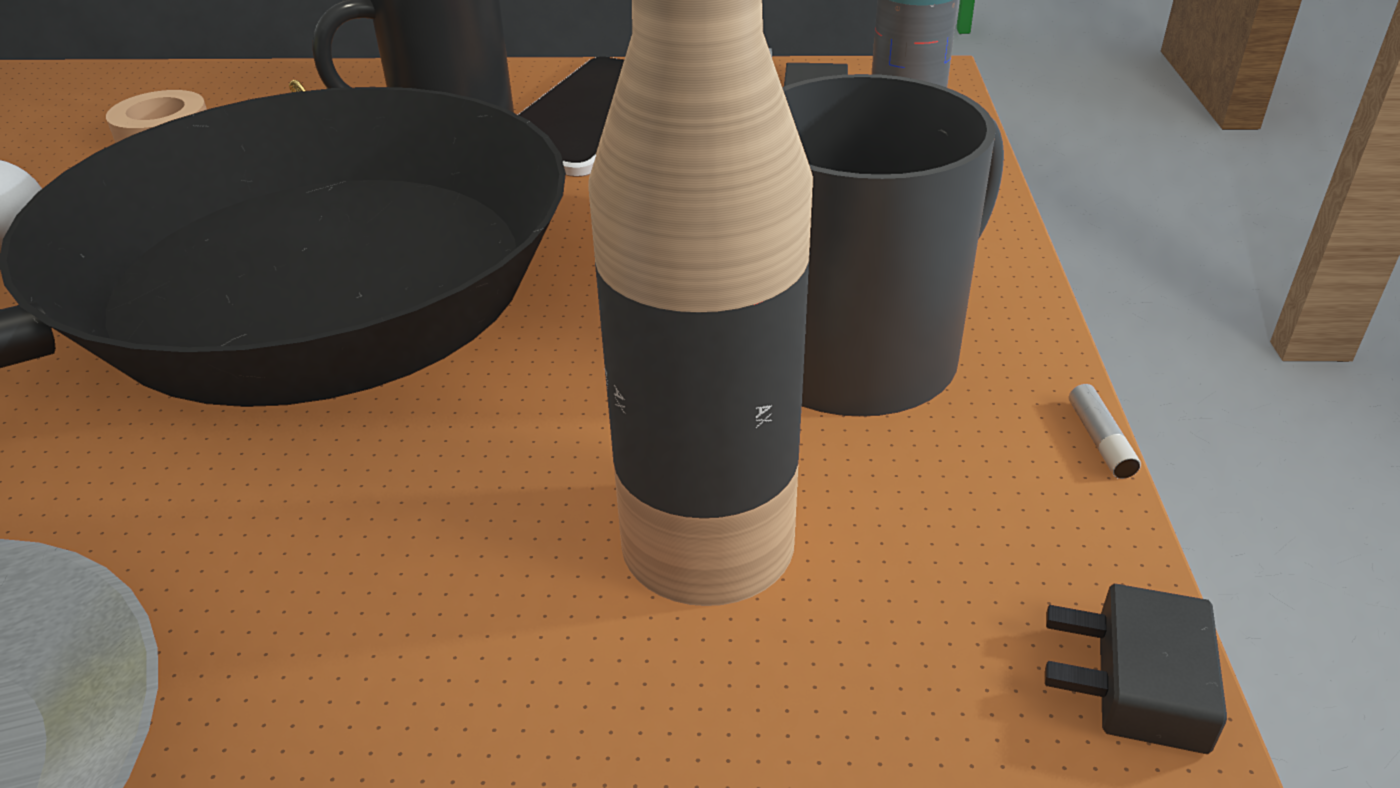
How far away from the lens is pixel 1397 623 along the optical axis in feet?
4.201

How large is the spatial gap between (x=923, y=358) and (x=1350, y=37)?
291.4 centimetres

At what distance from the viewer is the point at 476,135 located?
563mm

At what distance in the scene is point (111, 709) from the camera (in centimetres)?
30.7

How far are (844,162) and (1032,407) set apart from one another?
0.415 ft

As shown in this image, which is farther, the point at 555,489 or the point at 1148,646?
the point at 555,489

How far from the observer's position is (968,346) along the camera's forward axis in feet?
1.518

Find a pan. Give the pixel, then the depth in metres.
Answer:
[284, 243], 0.533 metres

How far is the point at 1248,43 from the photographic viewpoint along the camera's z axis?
7.235 feet

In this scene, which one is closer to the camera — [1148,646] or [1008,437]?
[1148,646]

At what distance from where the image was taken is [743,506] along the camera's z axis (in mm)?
329

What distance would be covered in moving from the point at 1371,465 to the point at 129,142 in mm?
1555

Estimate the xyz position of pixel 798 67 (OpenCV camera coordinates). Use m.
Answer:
(0.056, -0.185, 0.616)

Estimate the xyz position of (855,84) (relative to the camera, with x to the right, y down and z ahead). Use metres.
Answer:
(0.062, -0.123, 0.433)

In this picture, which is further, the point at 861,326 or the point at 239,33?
the point at 239,33

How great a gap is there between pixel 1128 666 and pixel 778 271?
0.497ft

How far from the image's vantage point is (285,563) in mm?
372

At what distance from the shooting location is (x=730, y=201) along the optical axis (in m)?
0.266

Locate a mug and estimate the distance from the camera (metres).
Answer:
(427,46), 0.592 metres
